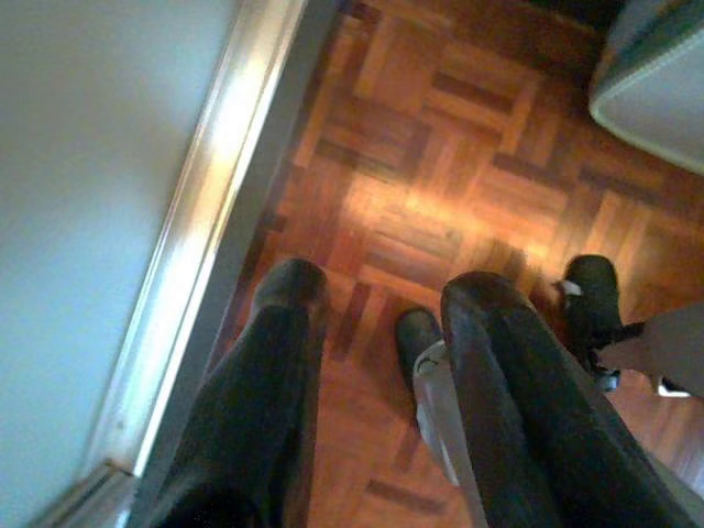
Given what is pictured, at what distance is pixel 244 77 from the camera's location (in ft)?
1.68

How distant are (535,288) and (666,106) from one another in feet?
0.90

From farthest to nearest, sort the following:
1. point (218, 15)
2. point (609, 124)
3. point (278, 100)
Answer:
point (609, 124)
point (278, 100)
point (218, 15)

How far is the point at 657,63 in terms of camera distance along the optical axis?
1.414 feet

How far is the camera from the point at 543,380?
0.210 feet

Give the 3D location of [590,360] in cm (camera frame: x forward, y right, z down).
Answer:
(57.2, 30.1, 12.5)

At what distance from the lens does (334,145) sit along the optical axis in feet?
2.08

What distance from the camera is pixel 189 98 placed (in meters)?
0.45

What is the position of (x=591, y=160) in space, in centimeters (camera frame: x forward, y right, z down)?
(63.0, 33.3, -14.5)

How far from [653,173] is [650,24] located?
250 mm

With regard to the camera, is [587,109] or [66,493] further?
[587,109]

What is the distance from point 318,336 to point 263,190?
0.47 m

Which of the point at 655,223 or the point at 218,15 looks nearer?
the point at 218,15

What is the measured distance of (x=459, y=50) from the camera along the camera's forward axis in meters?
0.62

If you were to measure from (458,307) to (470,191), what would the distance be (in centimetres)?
57.2

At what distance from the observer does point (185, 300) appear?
1.745 ft

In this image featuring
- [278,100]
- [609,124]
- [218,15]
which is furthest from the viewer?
[609,124]

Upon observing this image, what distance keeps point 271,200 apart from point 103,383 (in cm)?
30.8

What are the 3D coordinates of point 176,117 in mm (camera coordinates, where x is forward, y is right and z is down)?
(438, -176, -143)

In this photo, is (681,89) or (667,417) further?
(667,417)

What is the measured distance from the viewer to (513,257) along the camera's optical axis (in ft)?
2.11

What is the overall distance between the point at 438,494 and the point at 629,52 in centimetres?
62.4

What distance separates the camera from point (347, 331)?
25.65 inches
